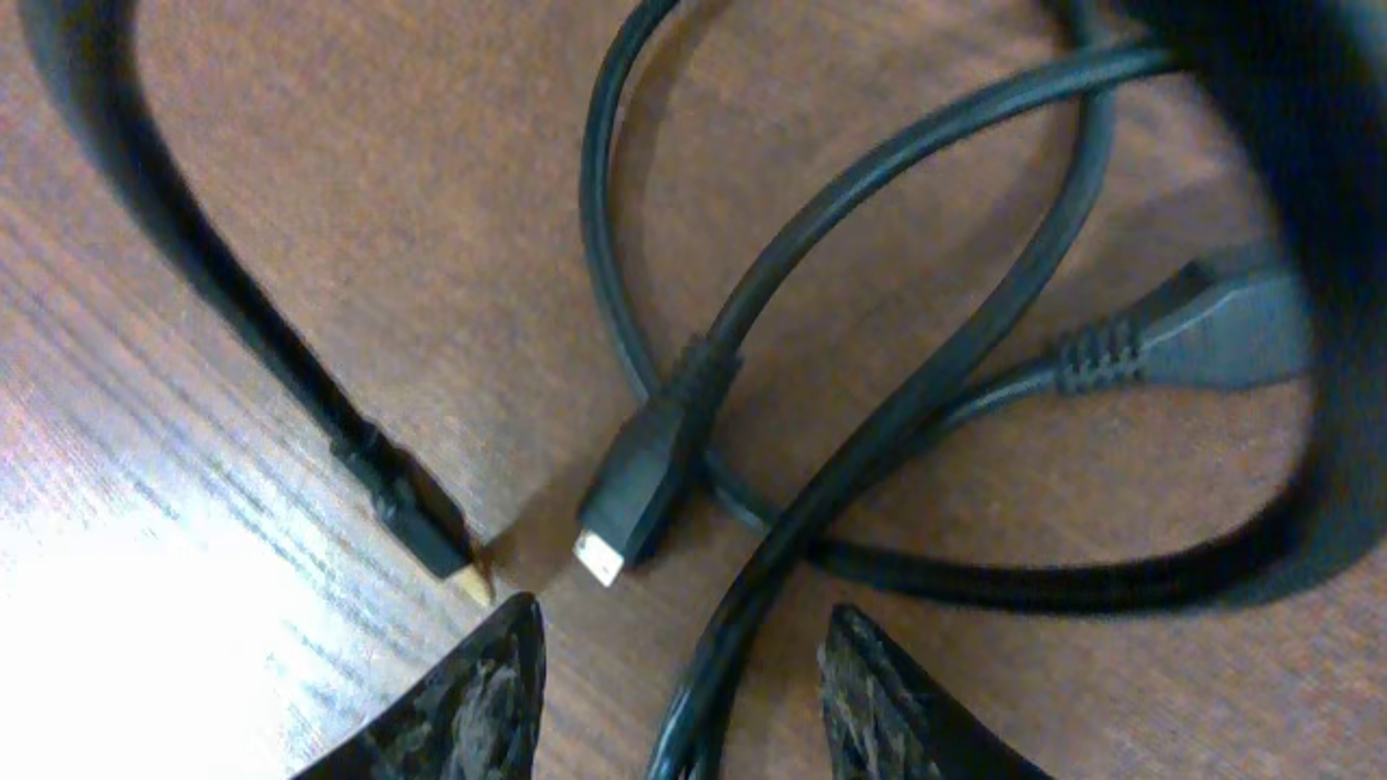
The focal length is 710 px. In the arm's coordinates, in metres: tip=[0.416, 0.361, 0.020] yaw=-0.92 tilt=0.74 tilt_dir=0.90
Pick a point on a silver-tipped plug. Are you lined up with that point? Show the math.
Silver-tipped plug: at (629, 516)
Where the gripper would land, going straight down: (719, 635)
Offset right in the picture ~ -0.013 m
Offset up in the picture ~ 0.019 m
Picture right, in the arm's axes = (cos(yaw), sin(yaw)) = (cos(-0.92), sin(-0.92)) = (0.606, -0.796)
Picture up, in the arm's axes = (-sin(yaw), cos(yaw)) = (0.796, 0.606)
Move = offset right * picture right + offset up * picture up = -0.013 * (0.606, -0.796) + 0.019 * (0.796, 0.606) = (0.007, 0.022) m
Goal = tip + move = (0.416, 0.361) + (0.007, 0.022) = (0.423, 0.383) m
Length of the move = sqrt(0.007**2 + 0.022**2) = 0.023 m
Lined up (within 0.02 m)? 0.023 >= 0.02, so no
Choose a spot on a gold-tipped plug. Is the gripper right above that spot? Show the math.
Gold-tipped plug: at (423, 523)
Where the gripper would land, going straight down: (719, 635)
Offset right in the picture ~ -0.048 m
Offset up in the picture ~ 0.018 m
Picture right, in the arm's axes = (cos(yaw), sin(yaw)) = (cos(-0.92), sin(-0.92)) = (0.606, -0.796)
Picture up, in the arm's axes = (-sin(yaw), cos(yaw)) = (0.796, 0.606)
Move = offset right * picture right + offset up * picture up = -0.048 * (0.606, -0.796) + 0.018 * (0.796, 0.606) = (-0.015, 0.049) m
Goal = tip + move = (0.416, 0.361) + (-0.015, 0.049) = (0.401, 0.410) m
Length of the move = sqrt((-0.015)**2 + 0.049**2) = 0.051 m
Lined up (within 0.02 m)? 0.051 >= 0.02, so no
